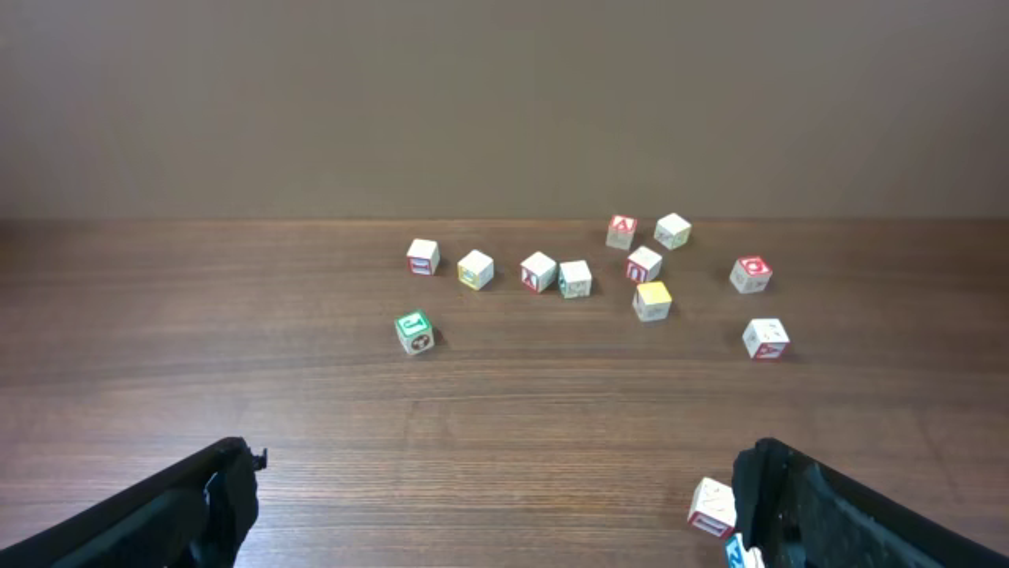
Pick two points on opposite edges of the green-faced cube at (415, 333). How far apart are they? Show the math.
Real span ≈ 4.3 cm
Edge pixels: (407, 314), (423, 351)
Span in the image = sqrt((423 - 407)^2 + (351 - 314)^2) = 40 px
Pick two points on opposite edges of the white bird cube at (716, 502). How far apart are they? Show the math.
Real span ≈ 4.0 cm
Edge pixels: (705, 531), (724, 484)
Span in the image = sqrt((724 - 705)^2 + (531 - 484)^2) = 51 px
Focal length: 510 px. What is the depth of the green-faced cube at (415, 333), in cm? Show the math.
Depth = focal length * real span / span in the image = 510 * 4.3 / 40 = 54.8 cm
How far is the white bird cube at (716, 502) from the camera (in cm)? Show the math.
Depth = focal length * real span / span in the image = 510 * 4.0 / 51 = 40.0 cm
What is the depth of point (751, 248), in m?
0.647
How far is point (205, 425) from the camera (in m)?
0.483
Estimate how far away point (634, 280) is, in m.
0.607
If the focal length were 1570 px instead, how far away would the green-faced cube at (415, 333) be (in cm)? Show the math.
Depth = focal length * real span / span in the image = 1570 * 4.3 / 40 = 168.8 cm
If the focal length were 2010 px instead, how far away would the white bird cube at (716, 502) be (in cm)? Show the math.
Depth = focal length * real span / span in the image = 2010 * 4.0 / 51 = 157.6 cm
